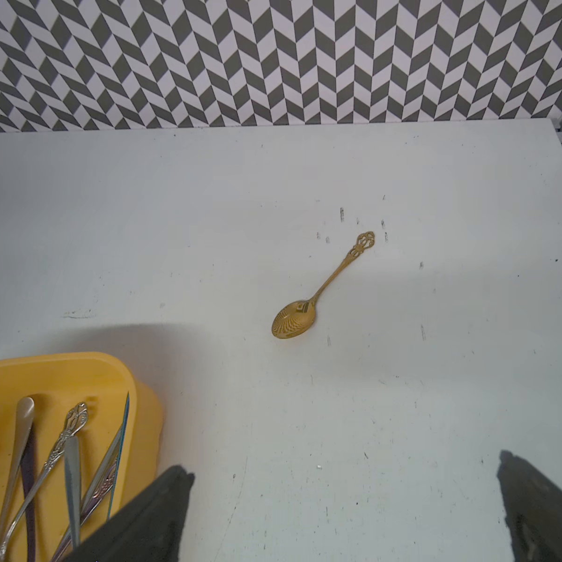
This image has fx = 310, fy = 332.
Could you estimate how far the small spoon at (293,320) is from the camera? Measured from the camera, the small spoon at (293,320) is 32.8 cm away.
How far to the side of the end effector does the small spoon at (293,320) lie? The left-right offset of the small spoon at (293,320) with respect to the end effector is 3.3 cm left.
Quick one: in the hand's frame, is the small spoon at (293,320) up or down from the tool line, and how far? The up/down offset of the small spoon at (293,320) from the tool axis, in the gripper's own frame, is 8.1 cm down.
